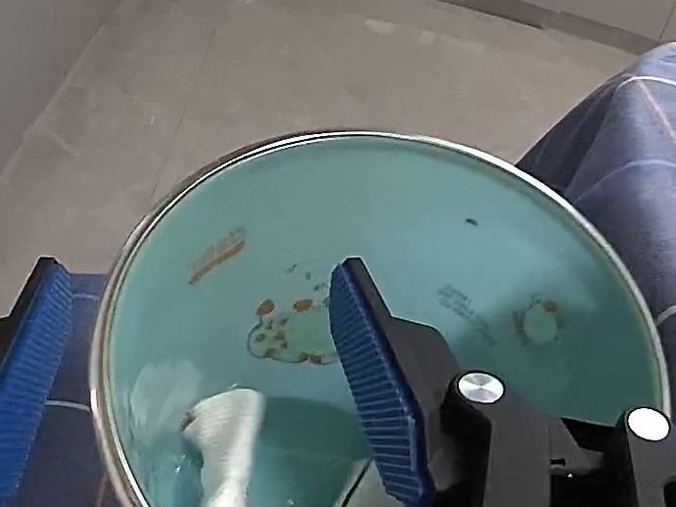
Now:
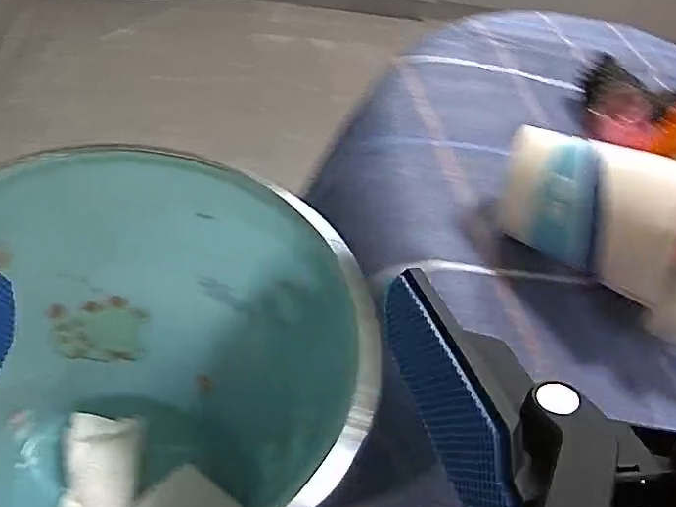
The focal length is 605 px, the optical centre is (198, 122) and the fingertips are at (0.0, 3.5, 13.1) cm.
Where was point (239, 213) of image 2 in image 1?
[512, 222]
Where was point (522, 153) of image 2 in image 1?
out of view
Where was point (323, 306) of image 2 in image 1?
[590, 331]
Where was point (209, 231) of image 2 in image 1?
[472, 238]
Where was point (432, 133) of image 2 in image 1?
out of view
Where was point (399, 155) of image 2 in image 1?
[665, 177]
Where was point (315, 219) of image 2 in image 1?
[598, 237]
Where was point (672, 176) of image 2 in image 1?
out of view
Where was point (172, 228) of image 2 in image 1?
[431, 231]
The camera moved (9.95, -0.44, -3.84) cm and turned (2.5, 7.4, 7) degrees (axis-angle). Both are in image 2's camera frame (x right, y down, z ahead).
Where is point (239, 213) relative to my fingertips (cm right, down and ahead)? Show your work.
In image 1: (512, 222)
Lens distortion: too large to triangulate
Estimated depth ≈ 31.0 cm
Right of the camera = (x - centre x) · depth / focal length = (239 - 198) · 31.0 / 605 = 2.1 cm
Down from the camera = (y - centre y) · depth / focal length = (213 - 122) · 31.0 / 605 = 4.7 cm
From the fingertips = (right, down, depth) - fingertips = (2.1, 4.7, 31.0) - (0.0, 3.5, 13.1) = (2.1, 1.2, 17.9) cm
If I closed now, would that point be between the fingertips? no
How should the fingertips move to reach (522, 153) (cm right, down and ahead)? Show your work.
In image 1: out of view, so can't triangulate
Estimated depth ≈ 23.7 cm
Right of the camera ≈ 14.2 cm
Down from the camera ≈ 1.3 cm
From the fingertips = (right, down, depth) - fingertips = (14.2, 1.3, 23.7) - (0.0, 3.5, 13.1) = (14.2, -2.2, 10.6) cm
If I closed now, would that point be between the fingertips? no
